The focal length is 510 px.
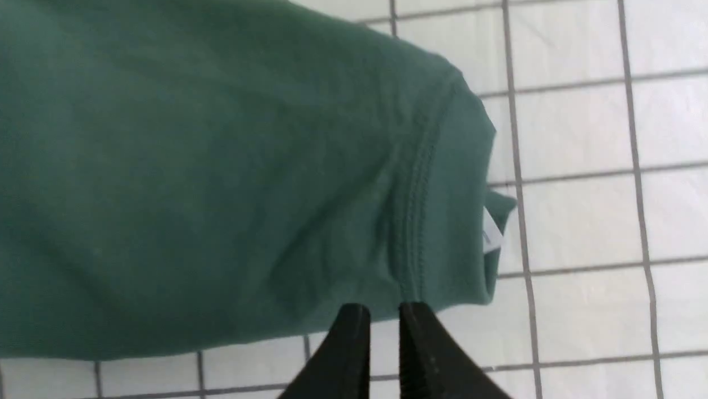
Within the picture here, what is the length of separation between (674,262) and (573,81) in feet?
0.287

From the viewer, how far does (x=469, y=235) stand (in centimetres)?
21.1

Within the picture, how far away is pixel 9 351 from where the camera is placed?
0.742 feet

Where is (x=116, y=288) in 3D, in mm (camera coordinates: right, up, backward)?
(-100, -38, -219)

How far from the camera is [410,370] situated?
95mm

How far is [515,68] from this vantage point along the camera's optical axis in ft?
0.736

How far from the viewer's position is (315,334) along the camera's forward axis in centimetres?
22.6

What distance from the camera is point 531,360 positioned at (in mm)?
215

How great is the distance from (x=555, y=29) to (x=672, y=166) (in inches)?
3.01

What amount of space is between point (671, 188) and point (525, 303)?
0.257 ft

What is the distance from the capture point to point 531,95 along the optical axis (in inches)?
8.76

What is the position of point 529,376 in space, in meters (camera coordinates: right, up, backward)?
(0.074, -0.075, -0.215)

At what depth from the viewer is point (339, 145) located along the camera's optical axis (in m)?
0.214

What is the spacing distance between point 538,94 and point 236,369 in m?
0.179

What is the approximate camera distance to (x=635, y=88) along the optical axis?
21.8 cm

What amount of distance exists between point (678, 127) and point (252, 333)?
0.201 metres

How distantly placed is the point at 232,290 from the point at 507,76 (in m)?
0.150

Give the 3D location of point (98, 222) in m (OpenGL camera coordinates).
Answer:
(-0.108, -0.010, -0.220)
